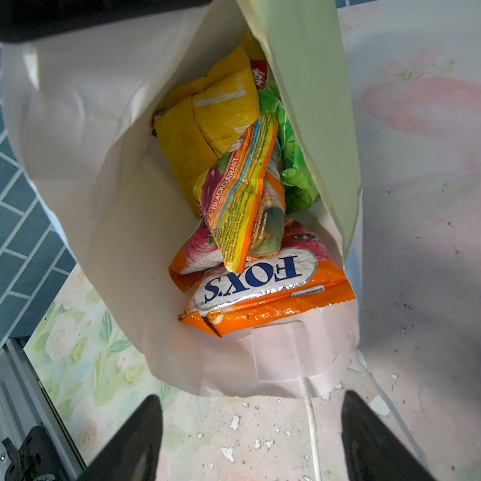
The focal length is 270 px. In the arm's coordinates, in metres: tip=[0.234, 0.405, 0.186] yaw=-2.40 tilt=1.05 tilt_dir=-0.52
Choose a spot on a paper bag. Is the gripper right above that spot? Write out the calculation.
Paper bag: at (59, 79)
Spot straight below the gripper: (340, 410)
Offset right in the image ≈ -0.034 m
Offset up in the image ≈ 0.096 m
Image right, in the arm's axes = (cos(yaw), sin(yaw)) = (cos(-2.40), sin(-2.40)) = (-0.737, -0.675)
Image up, in the arm's axes = (-sin(yaw), cos(yaw)) = (0.675, -0.737)
Move = offset right × image right + offset up × image up = -0.034 × (-0.737, -0.675) + 0.096 × (0.675, -0.737) = (0.090, -0.048) m
Goal = tip + move = (0.234, 0.405) + (0.090, -0.048) = (0.324, 0.357) m
Distance to move = √(0.090² + (-0.048)²) = 0.102 m
Lined up (within 0.02 m)? 0.102 ≥ 0.02, so no
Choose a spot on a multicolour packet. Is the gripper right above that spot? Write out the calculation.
Multicolour packet: at (292, 283)
Spot straight below the gripper: (340, 410)
Offset right in the image ≈ 0.003 m
Offset up in the image ≈ 0.067 m
Image right, in the arm's axes = (cos(yaw), sin(yaw)) = (cos(-2.40), sin(-2.40)) = (-0.737, -0.675)
Image up, in the arm's axes = (-sin(yaw), cos(yaw)) = (0.675, -0.737)
Move = offset right × image right + offset up × image up = 0.003 × (-0.737, -0.675) + 0.067 × (0.675, -0.737) = (0.043, -0.051) m
Goal = tip + move = (0.234, 0.405) + (0.043, -0.051) = (0.277, 0.354) m
Distance to move = √(0.043² + (-0.051)²) = 0.067 m
Lined up (within 0.02 m)? 0.067 ≥ 0.02, so no
